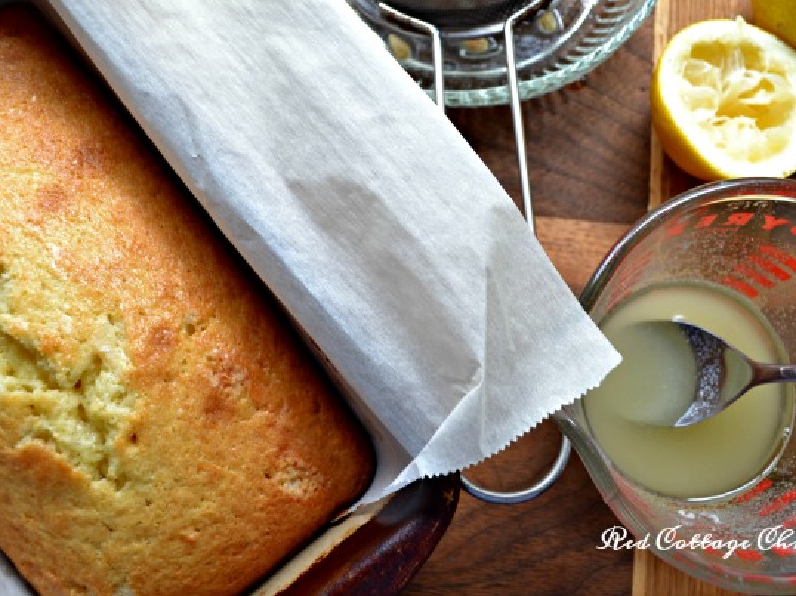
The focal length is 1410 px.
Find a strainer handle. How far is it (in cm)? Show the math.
Pixel: (523, 491)
Opposite edges: (477, 499), (568, 460)
Apparent span = sqrt((568 - 477)**2 + (499 - 460)**2) = 99 px
True span ~ 3.2 cm
Distance = focal length * true span / apparent span = 1410 * 3.2 / 99 = 45.6 cm
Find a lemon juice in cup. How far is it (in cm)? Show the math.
Pixel: (673, 391)
Opposite edges: (659, 286), (710, 497)
Apparent span = sqrt((710 - 659)**2 + (497 - 286)**2) = 217 px
True span ~ 7.1 cm
Distance = focal length * true span / apparent span = 1410 * 7.1 / 217 = 46.1 cm
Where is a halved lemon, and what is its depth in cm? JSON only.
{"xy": [734, 102], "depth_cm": 49.5}
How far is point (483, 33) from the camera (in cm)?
49.3
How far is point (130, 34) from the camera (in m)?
0.407
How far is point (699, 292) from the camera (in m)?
0.472
